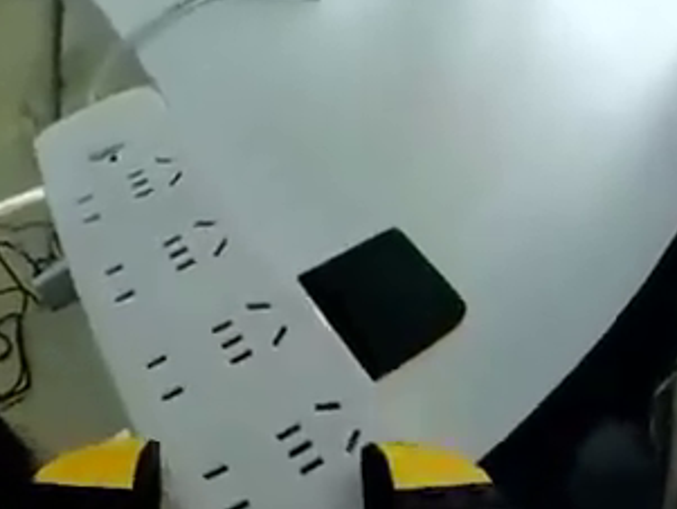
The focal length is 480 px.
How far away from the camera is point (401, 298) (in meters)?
0.183

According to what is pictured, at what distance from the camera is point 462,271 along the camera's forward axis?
19.8 centimetres

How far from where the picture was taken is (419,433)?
15.4cm

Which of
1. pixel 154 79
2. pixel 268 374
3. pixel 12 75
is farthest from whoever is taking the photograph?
pixel 12 75

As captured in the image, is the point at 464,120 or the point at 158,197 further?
the point at 464,120

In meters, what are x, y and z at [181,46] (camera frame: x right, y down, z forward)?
(-0.100, -0.138, 0.277)

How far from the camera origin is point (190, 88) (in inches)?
9.78

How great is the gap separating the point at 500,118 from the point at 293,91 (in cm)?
12.8

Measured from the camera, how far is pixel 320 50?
0.293 meters

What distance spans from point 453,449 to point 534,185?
5.89 inches

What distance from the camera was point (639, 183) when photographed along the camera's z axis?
26.2 cm

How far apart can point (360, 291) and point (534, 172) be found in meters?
0.133

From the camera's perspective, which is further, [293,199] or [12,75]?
[12,75]

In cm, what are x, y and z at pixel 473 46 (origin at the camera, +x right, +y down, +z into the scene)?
(11.1, -15.8, 33.3)

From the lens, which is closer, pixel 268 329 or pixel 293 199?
pixel 268 329

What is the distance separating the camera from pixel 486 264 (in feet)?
0.661

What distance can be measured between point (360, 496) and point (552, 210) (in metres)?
0.174

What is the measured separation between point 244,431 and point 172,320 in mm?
46

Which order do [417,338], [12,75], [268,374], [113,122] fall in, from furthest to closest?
[12,75], [113,122], [417,338], [268,374]

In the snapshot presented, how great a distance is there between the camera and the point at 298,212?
20.3 cm

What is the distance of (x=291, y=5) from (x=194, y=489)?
34.1cm

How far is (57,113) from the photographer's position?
91.6 centimetres

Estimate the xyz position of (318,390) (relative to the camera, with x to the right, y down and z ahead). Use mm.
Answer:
(-5, 42, 143)
